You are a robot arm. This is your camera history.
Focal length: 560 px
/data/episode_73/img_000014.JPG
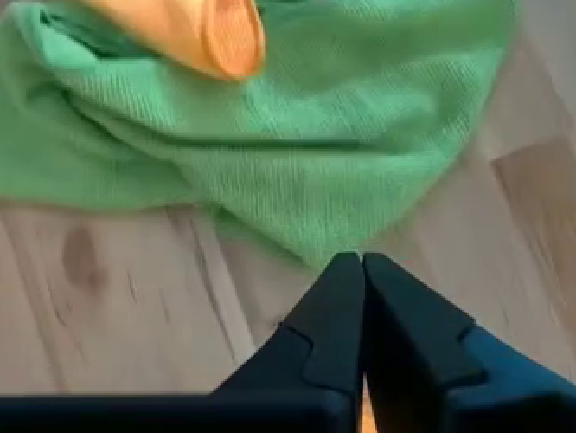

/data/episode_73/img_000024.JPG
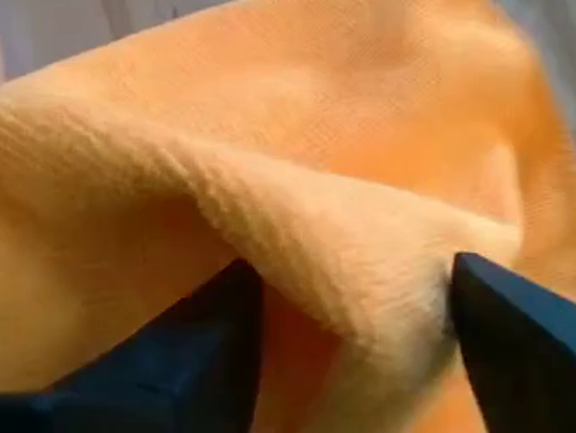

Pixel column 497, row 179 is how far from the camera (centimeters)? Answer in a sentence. Measured from the camera, pixel column 497, row 179 is 15.7 cm away.
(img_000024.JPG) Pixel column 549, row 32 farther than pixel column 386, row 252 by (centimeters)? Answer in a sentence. Seen from the camera, pixel column 549, row 32 lies further off than pixel column 386, row 252 by about 9.6 cm.
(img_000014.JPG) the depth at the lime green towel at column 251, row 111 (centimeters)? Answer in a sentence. The range from the camera to the lime green towel at column 251, row 111 is 23.4 cm.
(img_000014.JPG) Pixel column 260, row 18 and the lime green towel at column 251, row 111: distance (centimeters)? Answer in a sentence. The segment joining pixel column 260, row 18 and the lime green towel at column 251, row 111 has a length of 4.5 cm.
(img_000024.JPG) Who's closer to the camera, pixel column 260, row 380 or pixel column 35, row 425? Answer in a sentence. Between pixel column 260, row 380 and pixel column 35, row 425, the one more in the foreground is pixel column 35, row 425.
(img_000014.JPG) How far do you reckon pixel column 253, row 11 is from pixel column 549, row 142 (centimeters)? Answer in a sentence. Pixel column 253, row 11 and pixel column 549, row 142 are 14.9 cm apart.
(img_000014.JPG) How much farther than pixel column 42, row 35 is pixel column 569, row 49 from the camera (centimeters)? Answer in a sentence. The front-to-back separation from pixel column 42, row 35 back to pixel column 569, row 49 is 4.0 cm.
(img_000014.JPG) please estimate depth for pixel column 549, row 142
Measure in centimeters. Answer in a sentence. Along the camera's viewing axis, pixel column 549, row 142 is 25.6 cm out.
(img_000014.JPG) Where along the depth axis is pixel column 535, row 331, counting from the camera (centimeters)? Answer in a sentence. The camera sees pixel column 535, row 331 at a depth of 24.9 cm.
